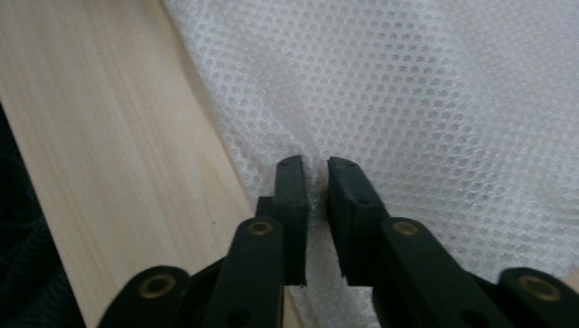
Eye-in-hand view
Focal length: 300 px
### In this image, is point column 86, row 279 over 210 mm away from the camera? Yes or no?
No.

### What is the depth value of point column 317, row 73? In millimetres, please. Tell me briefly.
The camera is 102 mm from point column 317, row 73.

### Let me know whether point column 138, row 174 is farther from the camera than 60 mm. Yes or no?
Yes.

